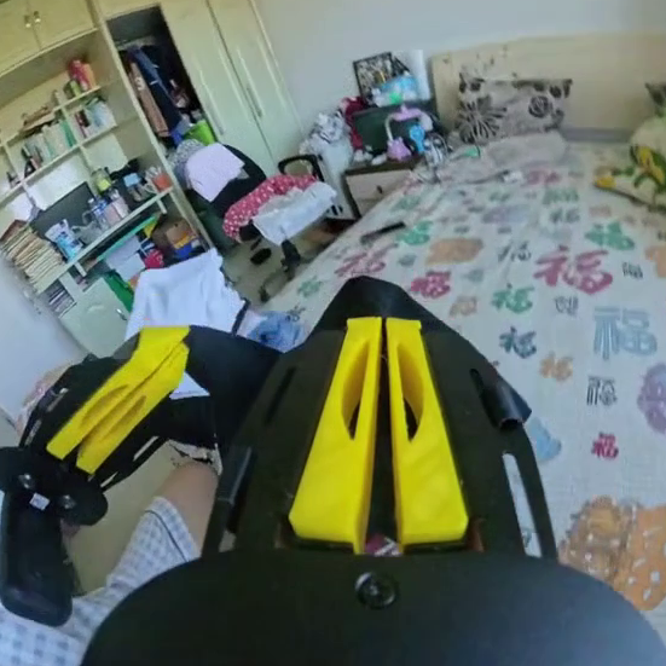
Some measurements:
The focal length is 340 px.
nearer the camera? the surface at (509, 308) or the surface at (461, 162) surface at (509, 308)
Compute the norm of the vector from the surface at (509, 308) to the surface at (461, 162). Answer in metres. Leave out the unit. 1.45
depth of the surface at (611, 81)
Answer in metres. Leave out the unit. 1.39
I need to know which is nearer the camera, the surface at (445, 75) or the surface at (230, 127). surface at (445, 75)
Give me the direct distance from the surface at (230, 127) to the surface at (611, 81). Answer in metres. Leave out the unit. 3.38
